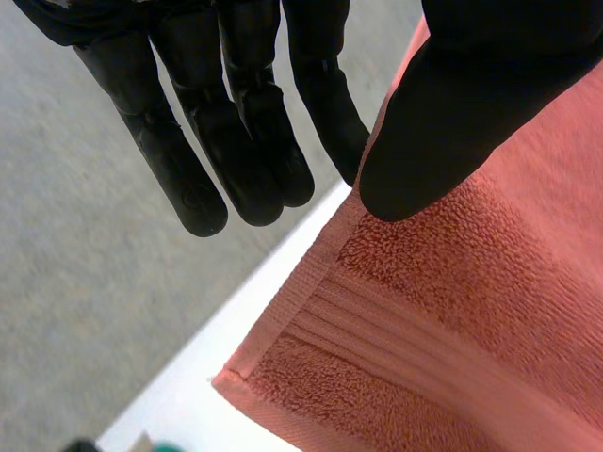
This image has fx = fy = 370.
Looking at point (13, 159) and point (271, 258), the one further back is point (271, 258).
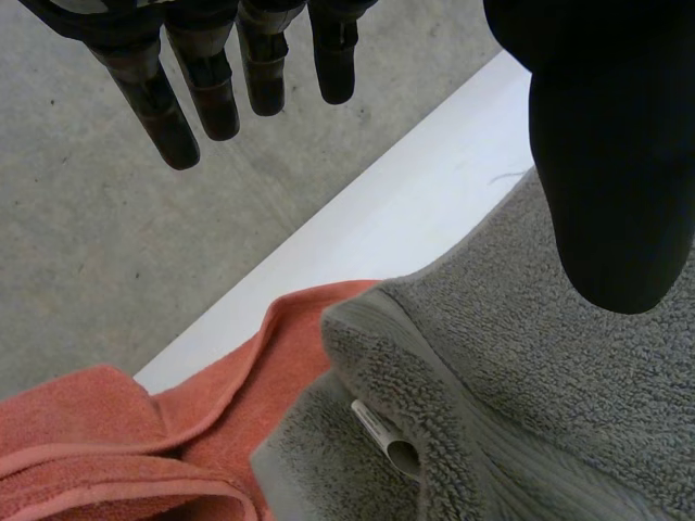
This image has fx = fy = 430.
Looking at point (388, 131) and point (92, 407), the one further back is point (388, 131).
